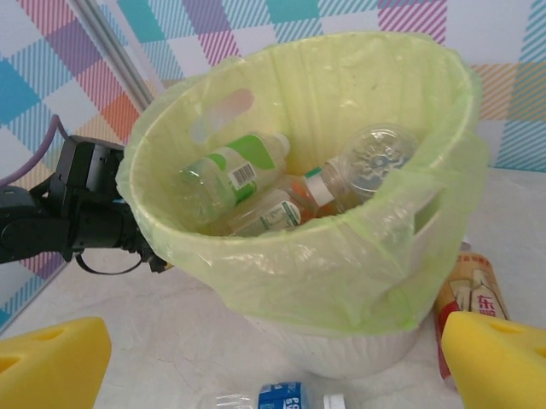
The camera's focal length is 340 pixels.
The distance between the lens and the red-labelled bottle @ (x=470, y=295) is 14 in.
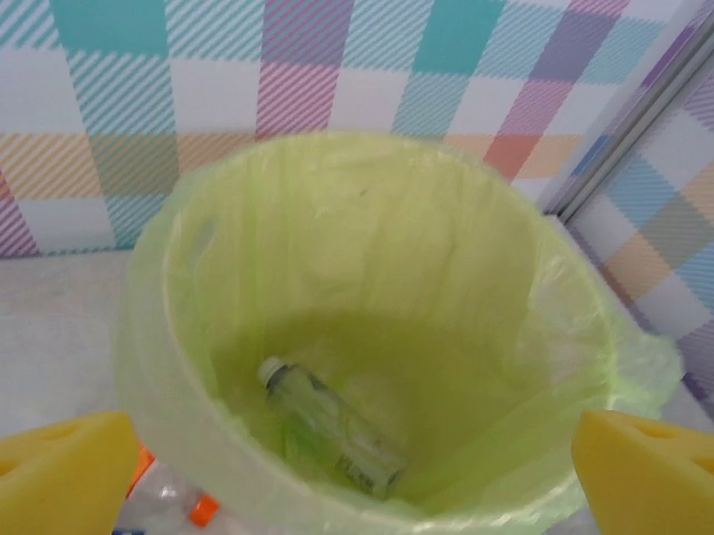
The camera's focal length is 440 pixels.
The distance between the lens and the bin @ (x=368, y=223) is 15 in.
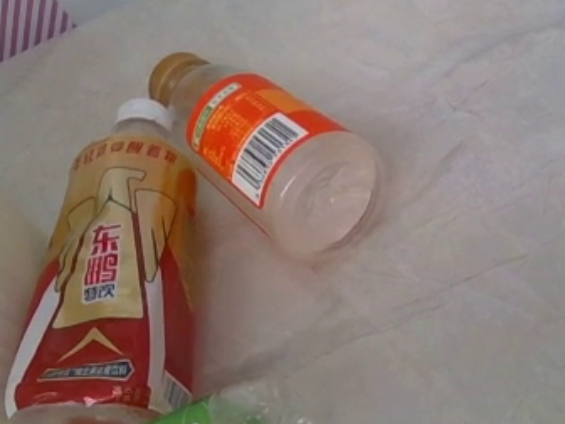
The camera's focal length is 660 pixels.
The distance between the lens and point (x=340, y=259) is 12 in.
